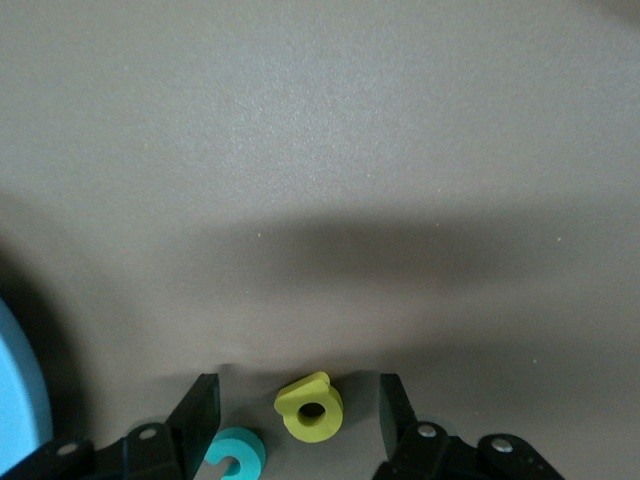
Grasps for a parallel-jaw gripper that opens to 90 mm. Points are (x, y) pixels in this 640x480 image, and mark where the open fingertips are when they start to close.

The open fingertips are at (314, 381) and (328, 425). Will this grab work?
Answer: No

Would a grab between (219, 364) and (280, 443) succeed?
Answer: No

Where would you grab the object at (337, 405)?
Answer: [[293, 357], [327, 454]]

